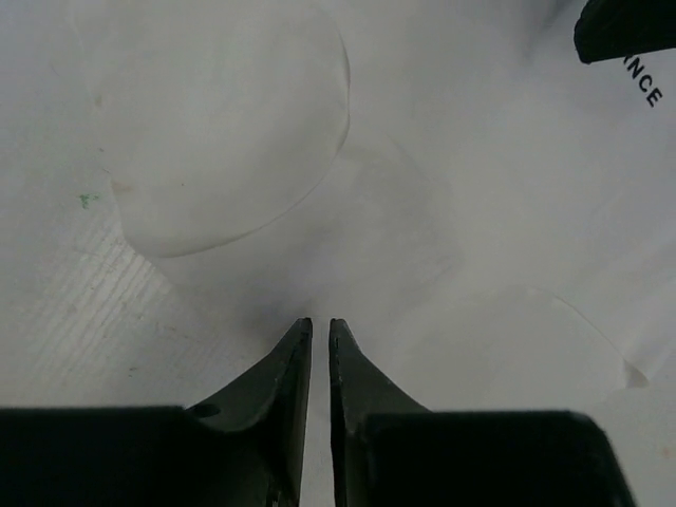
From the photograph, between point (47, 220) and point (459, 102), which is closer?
point (47, 220)

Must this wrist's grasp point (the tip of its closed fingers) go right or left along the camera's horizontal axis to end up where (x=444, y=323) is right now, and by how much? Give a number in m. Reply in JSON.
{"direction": "right", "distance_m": 0.052}

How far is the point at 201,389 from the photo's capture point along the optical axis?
6.40 inches

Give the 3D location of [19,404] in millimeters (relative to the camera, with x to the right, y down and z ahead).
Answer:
(-118, 53, 148)

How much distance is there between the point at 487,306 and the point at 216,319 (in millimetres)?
118

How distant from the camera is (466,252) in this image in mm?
179

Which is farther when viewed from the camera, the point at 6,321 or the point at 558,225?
the point at 558,225

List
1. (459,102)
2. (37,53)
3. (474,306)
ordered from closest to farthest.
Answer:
1. (37,53)
2. (459,102)
3. (474,306)

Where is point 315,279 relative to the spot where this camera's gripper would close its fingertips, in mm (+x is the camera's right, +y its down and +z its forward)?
(-4, -15, 17)

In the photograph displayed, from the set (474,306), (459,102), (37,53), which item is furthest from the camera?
(474,306)

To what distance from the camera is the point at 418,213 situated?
0.557 feet

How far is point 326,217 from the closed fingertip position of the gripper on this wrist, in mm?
42

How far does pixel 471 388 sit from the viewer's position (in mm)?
194

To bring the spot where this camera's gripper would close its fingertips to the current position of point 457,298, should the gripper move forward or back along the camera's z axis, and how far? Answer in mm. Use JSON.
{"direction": "forward", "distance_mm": 34}

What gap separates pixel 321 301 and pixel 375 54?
0.097 meters

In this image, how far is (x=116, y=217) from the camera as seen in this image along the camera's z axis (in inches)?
5.65

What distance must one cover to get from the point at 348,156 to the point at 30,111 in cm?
10.7

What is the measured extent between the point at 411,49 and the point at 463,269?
3.63 inches

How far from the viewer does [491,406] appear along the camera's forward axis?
0.655 feet

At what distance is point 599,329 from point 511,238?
2.95 inches

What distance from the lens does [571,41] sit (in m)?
0.170

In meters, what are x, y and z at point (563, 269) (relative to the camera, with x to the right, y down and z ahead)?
(0.103, 0.006, 0.193)

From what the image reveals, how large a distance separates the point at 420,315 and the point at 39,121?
0.514ft

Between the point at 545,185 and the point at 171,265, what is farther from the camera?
the point at 545,185

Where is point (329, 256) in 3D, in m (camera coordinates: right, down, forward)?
(-0.006, 0.000, 0.164)

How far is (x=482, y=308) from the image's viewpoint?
0.187 meters

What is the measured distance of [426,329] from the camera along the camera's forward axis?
0.596 ft
